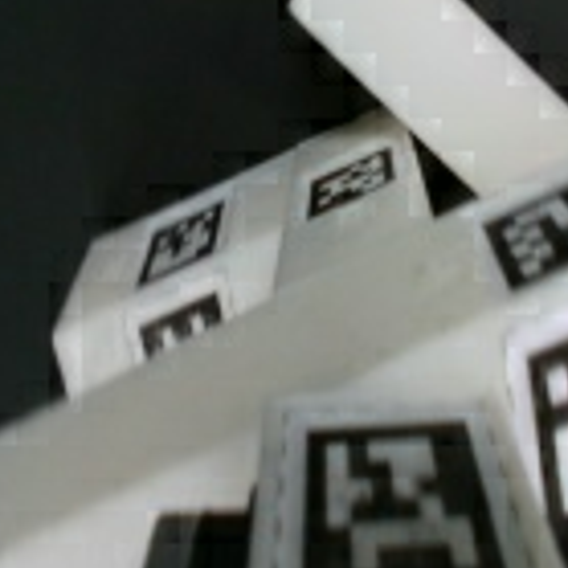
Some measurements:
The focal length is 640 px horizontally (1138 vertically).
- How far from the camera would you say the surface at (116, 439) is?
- About 11.5 cm.
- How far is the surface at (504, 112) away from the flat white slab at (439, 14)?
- About 2.1 cm.
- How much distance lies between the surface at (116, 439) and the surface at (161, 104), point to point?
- About 8.5 cm.
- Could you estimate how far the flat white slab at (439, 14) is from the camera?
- About 14.6 cm.
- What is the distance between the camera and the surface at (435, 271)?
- About 10.8 cm.
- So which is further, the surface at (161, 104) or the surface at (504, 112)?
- The surface at (161, 104).
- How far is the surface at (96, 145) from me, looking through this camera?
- About 19.1 cm.
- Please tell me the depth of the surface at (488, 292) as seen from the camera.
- About 9.9 cm.
